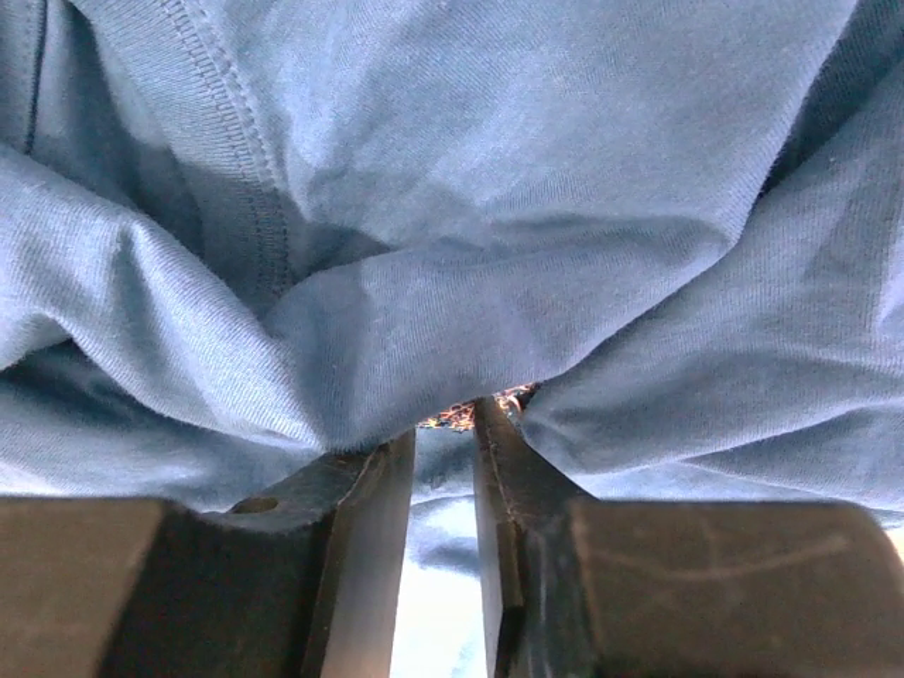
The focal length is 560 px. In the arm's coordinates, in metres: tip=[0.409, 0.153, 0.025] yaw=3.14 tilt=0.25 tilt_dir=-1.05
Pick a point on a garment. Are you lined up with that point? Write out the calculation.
Garment: at (302, 225)
Going straight down, the gripper lands at: (443, 405)
Offset right in the picture ≈ -0.031 m
Offset up in the picture ≈ 0.049 m
Picture right, in the arm's axes = (cos(yaw), sin(yaw)) = (cos(3.14), sin(3.14)) = (-1.000, 0.002)
Picture up, in the arm's axes = (-sin(yaw), cos(yaw)) = (-0.002, -1.000)
Move = offset right · picture right + offset up · picture up = -0.031 · (-1.000, 0.002) + 0.049 · (-0.002, -1.000) = (0.031, -0.049) m
Goal = tip + move = (0.409, 0.153) + (0.031, -0.049) = (0.440, 0.104) m
Distance to move = √(0.031² + (-0.049)²) = 0.058 m
Lined up (within 0.02 m)? 0.058 ≥ 0.02, so no
